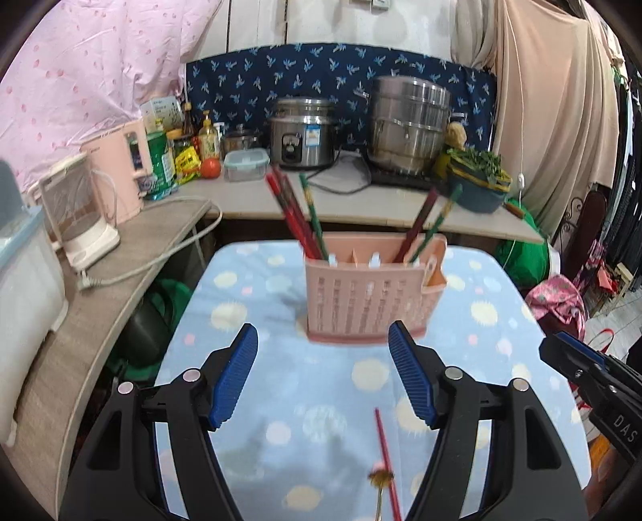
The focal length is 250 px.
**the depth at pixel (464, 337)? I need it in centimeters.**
about 33.9 centimetres

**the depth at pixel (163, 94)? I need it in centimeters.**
about 72.1 centimetres

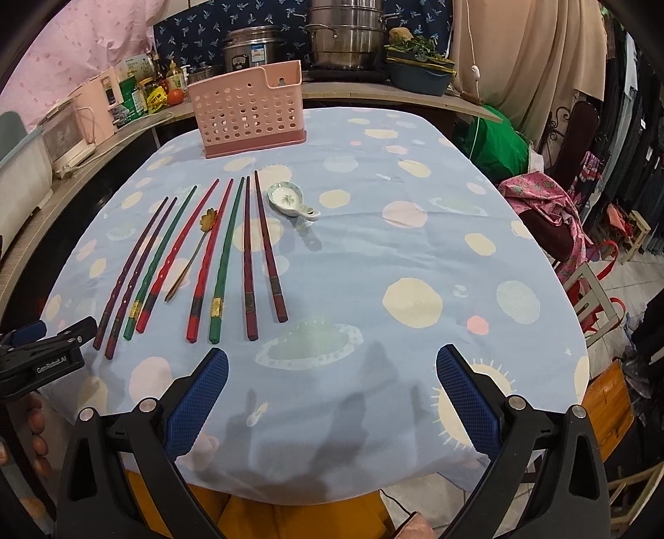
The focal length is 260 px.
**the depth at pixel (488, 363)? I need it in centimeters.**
about 15.6 centimetres

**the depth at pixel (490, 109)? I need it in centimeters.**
about 77.1 centimetres

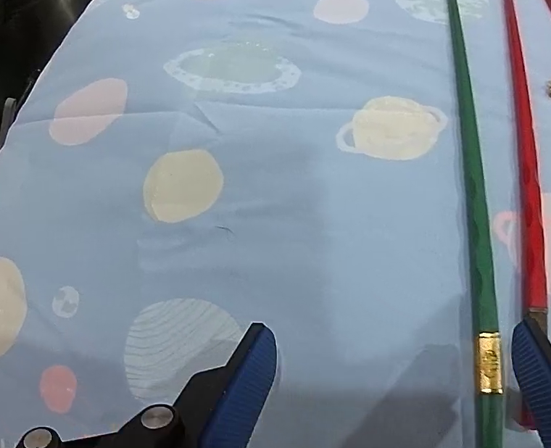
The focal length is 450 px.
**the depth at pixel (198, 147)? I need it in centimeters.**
about 18.6 centimetres

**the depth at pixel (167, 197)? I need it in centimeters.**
about 17.7 centimetres

